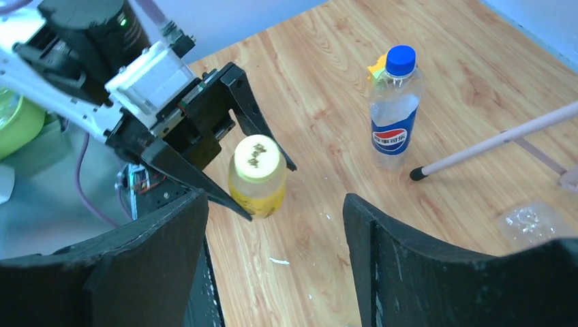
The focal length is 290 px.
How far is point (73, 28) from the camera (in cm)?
21.1
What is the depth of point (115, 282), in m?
0.071
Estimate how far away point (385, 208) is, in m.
0.468
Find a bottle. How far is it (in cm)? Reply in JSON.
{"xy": [398, 88], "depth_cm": 33.5}
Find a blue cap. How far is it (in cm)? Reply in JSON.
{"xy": [400, 63], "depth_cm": 30.8}
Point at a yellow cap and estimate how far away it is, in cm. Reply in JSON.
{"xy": [257, 158], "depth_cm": 18.7}
